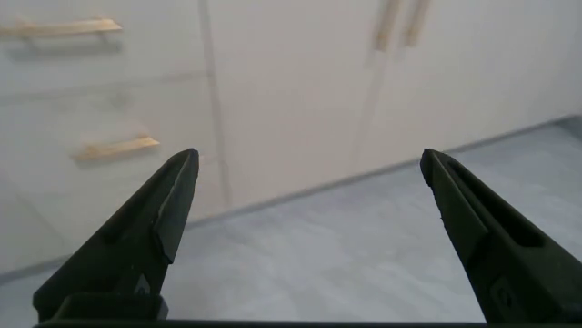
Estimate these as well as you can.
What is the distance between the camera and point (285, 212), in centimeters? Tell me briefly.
From the viewpoint of this photo, point (285, 212) is 105.0cm away.
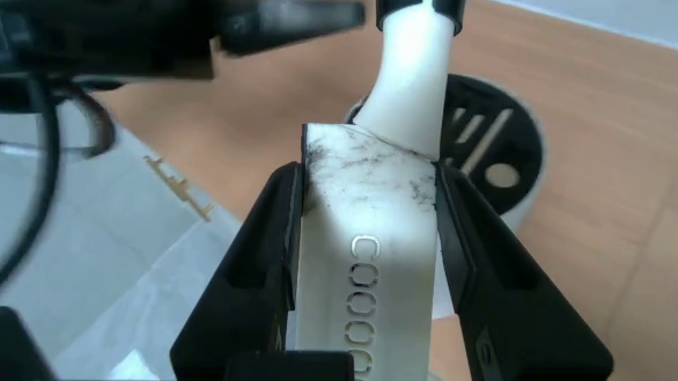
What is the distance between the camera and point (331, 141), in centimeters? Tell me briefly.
From the viewpoint of this photo, point (331, 141) is 13.2cm away.
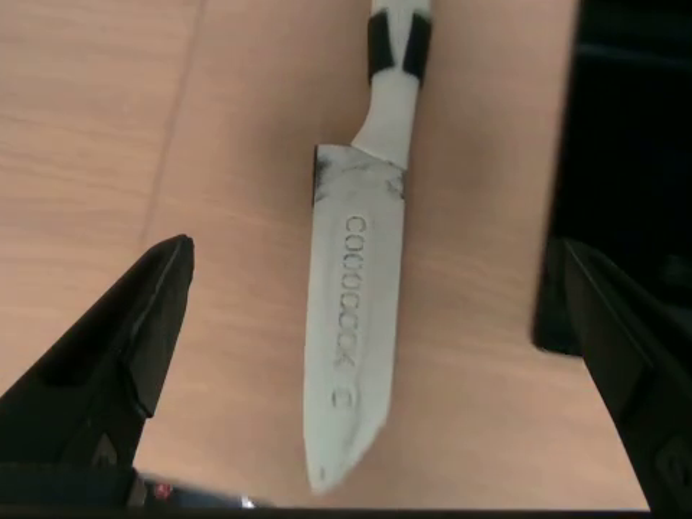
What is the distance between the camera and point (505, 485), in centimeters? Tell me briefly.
From the viewpoint of this photo, point (505, 485) is 23.3cm away.
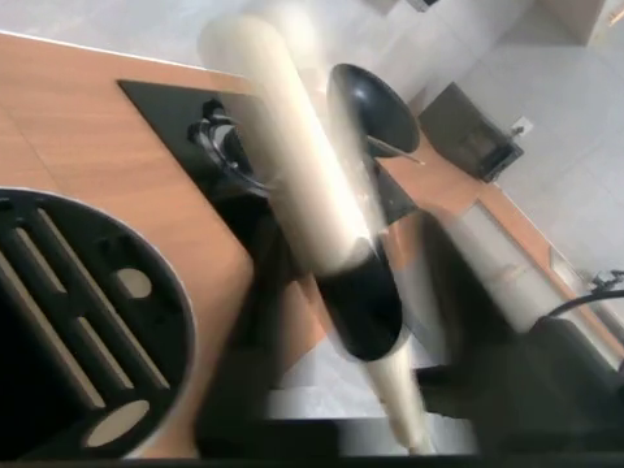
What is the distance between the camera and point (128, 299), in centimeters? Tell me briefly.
From the viewpoint of this photo, point (128, 299) is 21.5cm away.
